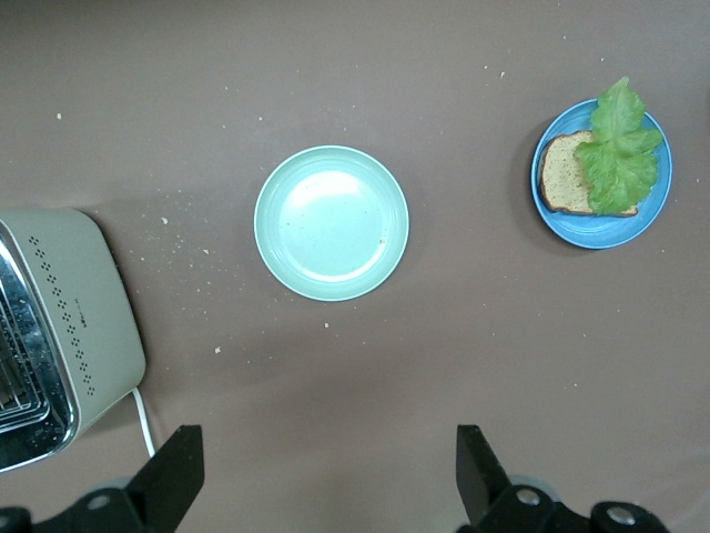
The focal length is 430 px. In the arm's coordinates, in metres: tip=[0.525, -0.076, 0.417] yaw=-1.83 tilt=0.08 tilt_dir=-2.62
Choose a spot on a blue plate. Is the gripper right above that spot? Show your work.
Blue plate: at (331, 215)
Going straight down, the gripper lands at: (333, 272)
Gap right in the picture ≈ 0.000 m
Gap up in the picture ≈ 0.075 m
Picture right, in the arm's axes = (cos(yaw), sin(yaw)) = (cos(-1.83), sin(-1.83)) = (-0.256, -0.967)
Picture up, in the arm's axes = (-sin(yaw), cos(yaw)) = (0.967, -0.256)
Move = gap right × picture right + gap up × picture up = 0.000 × (-0.256, -0.967) + 0.075 × (0.967, -0.256) = (0.073, -0.019) m
Goal = tip + move = (0.525, -0.076) + (0.073, -0.019) = (0.598, -0.095) m
Distance to move = √(0.073² + (-0.019)²) = 0.075 m
Lined up (within 0.02 m)? 0.075 ≥ 0.02, so no
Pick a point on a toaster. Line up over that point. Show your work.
Toaster: at (72, 358)
Going straight down, the gripper lands at: (333, 272)
Gap right in the picture ≈ -0.254 m
Gap up in the picture ≈ -0.052 m
Picture right, in the arm's axes = (cos(yaw), sin(yaw)) = (cos(-1.83), sin(-1.83)) = (-0.256, -0.967)
Picture up, in the arm's axes = (-sin(yaw), cos(yaw)) = (0.967, -0.256)
Move = gap right × picture right + gap up × picture up = -0.254 × (-0.256, -0.967) + (-0.052) × (0.967, -0.256) = (0.015, 0.259) m
Goal = tip + move = (0.525, -0.076) + (0.015, 0.259) = (0.540, 0.183) m
Distance to move = √(0.015² + 0.259²) = 0.259 m
Already lined up (within 0.02 m)? 0.259 ≥ 0.02, so no
